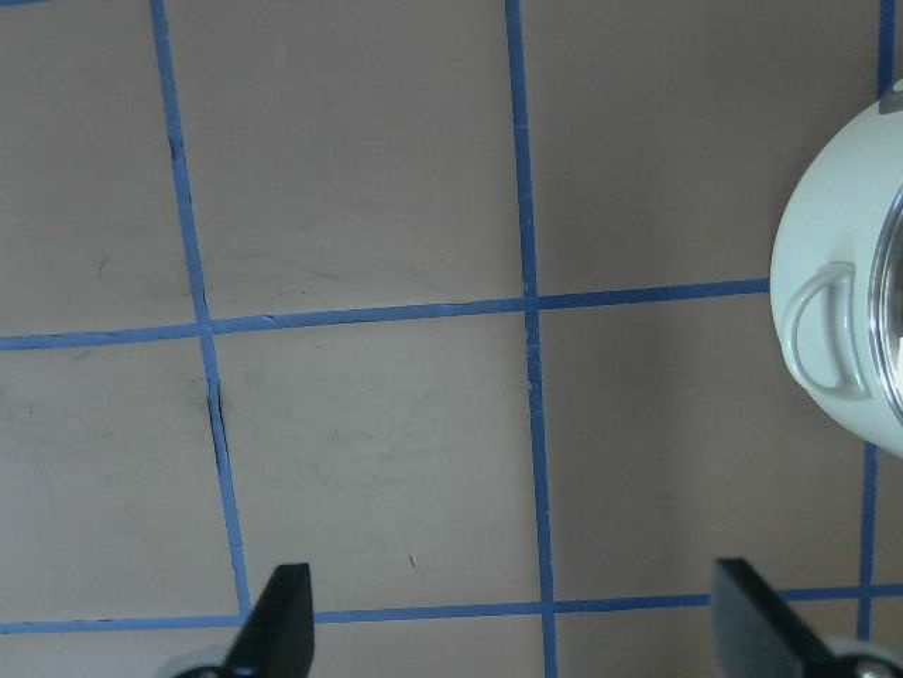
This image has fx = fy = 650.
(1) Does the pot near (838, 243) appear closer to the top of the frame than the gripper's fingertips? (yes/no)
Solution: yes
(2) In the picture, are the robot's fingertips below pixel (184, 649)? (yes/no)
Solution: no
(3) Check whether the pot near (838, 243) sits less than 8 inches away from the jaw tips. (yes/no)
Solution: no
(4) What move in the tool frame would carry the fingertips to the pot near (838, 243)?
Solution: right: 7.6 inches, then up: 3.5 inches, then forward: 7.7 inches
